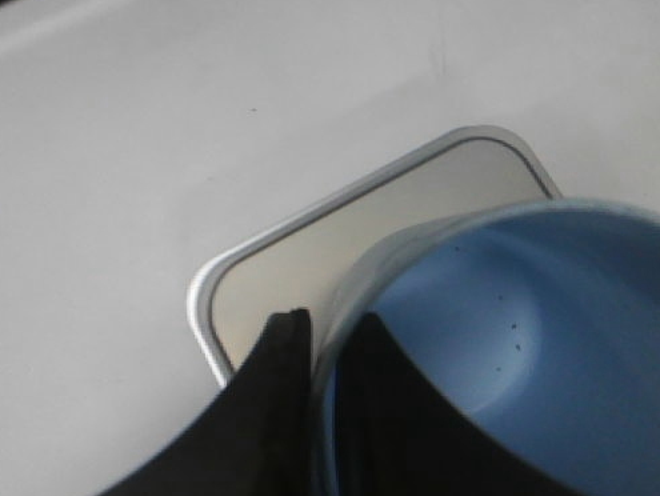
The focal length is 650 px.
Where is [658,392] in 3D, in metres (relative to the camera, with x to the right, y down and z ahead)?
(0.078, 0.034, 0.161)

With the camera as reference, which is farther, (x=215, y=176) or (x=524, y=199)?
(x=215, y=176)

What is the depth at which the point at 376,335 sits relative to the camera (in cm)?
11.1

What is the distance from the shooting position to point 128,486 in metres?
0.07

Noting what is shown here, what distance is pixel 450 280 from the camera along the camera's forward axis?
0.18m

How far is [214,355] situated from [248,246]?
0.05 metres

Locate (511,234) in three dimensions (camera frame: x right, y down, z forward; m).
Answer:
(0.048, -0.004, 0.174)

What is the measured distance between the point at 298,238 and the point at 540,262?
0.09 m

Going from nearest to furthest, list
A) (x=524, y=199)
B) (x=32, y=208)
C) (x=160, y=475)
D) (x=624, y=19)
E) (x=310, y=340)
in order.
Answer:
(x=160, y=475) → (x=310, y=340) → (x=524, y=199) → (x=32, y=208) → (x=624, y=19)

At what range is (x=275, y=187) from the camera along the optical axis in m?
0.28

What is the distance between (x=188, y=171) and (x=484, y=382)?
6.07 inches

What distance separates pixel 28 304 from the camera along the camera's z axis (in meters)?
0.26

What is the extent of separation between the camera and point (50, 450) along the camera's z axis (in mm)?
251

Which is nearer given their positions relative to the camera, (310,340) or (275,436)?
(275,436)

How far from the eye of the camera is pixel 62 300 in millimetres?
262

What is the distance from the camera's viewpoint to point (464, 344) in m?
0.18

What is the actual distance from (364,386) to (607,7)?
289 millimetres

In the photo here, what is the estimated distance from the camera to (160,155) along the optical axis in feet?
0.91

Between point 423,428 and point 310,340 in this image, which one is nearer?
point 423,428

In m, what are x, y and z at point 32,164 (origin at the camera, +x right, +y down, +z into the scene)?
(-0.124, -0.035, 0.272)

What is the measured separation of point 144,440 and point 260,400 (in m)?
0.18

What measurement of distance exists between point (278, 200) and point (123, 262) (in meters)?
0.07

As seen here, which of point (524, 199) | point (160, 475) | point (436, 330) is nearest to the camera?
point (160, 475)
